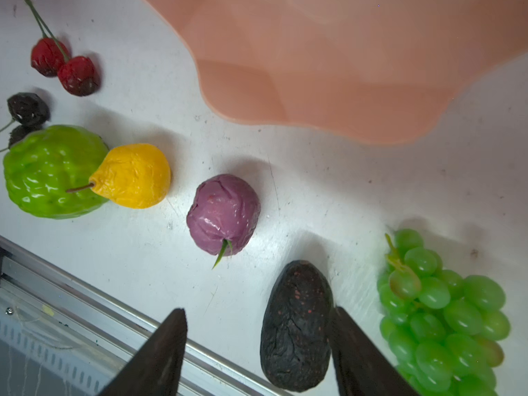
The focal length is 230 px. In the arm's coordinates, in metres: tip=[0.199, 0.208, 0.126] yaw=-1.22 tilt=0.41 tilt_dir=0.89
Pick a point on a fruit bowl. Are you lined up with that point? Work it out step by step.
Fruit bowl: pixel (348, 58)
Spot straight below the gripper: (284, 232)
Offset right in the picture ≈ 0.045 m
Offset up in the picture ≈ 0.126 m
Picture right, in the arm's axes = (cos(yaw), sin(yaw)) = (cos(-1.22), sin(-1.22)) = (0.344, -0.939)
Picture up, in the arm's axes = (-sin(yaw), cos(yaw)) = (0.939, 0.344)
Move = offset right × picture right + offset up × picture up = 0.045 × (0.344, -0.939) + 0.126 × (0.939, 0.344) = (0.134, 0.001) m
Target = tip + move = (0.199, 0.208) + (0.134, 0.001) = (0.333, 0.209) m
Length of the move = √(0.134² + 0.001²) = 0.134 m
Lined up (within 0.02 m)? 0.134 ≥ 0.02, so no
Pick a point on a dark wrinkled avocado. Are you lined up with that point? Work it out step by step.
Dark wrinkled avocado: pixel (295, 350)
Spot straight below the gripper: (284, 232)
Offset right in the picture ≈ 0.012 m
Offset up in the picture ≈ -0.063 m
Picture right, in the arm's axes = (cos(yaw), sin(yaw)) = (cos(-1.22), sin(-1.22)) = (0.344, -0.939)
Picture up, in the arm's axes = (-sin(yaw), cos(yaw)) = (0.939, 0.344)
Move = offset right × picture right + offset up × picture up = 0.012 × (0.344, -0.939) + (-0.063) × (0.939, 0.344) = (-0.055, -0.033) m
Target = tip + move = (0.199, 0.208) + (-0.055, -0.033) = (0.144, 0.175) m
Length of the move = √((-0.055)² + (-0.033)²) = 0.064 m
Lined up (within 0.02 m)? 0.064 ≥ 0.02, so no
